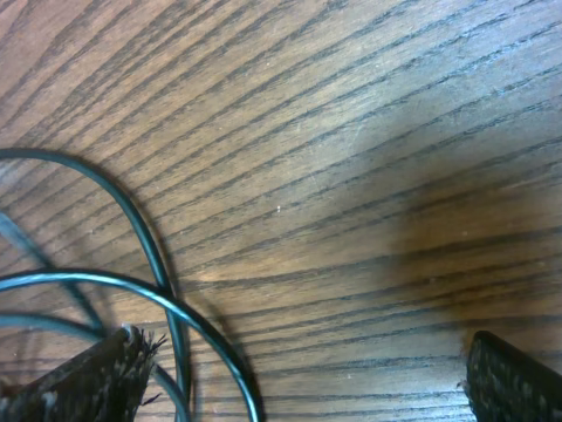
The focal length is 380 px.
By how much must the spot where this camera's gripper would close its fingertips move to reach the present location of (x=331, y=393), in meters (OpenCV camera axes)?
(0.008, 0.023, 0.024)

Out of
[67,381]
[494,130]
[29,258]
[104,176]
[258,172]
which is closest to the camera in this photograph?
[67,381]

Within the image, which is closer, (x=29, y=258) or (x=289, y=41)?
(x=289, y=41)

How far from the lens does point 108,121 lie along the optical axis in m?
0.14

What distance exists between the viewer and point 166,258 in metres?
0.14

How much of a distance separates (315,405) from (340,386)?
0.038 ft

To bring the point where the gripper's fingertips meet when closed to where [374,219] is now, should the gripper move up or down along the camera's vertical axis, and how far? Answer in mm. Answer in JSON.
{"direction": "up", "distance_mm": 32}

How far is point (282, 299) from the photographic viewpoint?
12.2 cm

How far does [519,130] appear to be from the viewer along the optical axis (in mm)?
88

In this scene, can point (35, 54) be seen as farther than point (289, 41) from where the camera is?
Yes

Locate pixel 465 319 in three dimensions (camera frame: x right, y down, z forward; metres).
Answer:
(0.050, 0.030, 0.099)

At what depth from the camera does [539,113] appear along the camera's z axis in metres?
0.09

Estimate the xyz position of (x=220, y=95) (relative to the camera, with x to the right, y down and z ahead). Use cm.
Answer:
(-1.9, -3.7, 12.3)

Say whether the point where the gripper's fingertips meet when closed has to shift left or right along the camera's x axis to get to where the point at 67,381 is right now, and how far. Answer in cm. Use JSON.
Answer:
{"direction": "left", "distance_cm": 4.5}

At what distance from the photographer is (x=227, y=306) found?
0.13 m

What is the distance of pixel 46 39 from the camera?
152mm

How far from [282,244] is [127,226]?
0.06 meters

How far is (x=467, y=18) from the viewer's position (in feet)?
0.30

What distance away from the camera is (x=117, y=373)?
0.08 metres

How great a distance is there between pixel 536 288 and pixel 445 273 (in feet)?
0.07

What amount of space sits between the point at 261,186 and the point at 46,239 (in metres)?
0.10

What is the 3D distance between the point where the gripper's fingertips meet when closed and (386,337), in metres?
0.03

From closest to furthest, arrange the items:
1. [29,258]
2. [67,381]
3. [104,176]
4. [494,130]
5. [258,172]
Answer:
[67,381]
[494,130]
[258,172]
[104,176]
[29,258]

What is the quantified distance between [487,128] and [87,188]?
141 mm

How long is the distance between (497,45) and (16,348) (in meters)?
0.22

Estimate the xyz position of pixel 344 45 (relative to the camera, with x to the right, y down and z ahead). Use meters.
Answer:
(0.018, -0.046, 0.104)

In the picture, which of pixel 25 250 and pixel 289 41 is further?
pixel 25 250
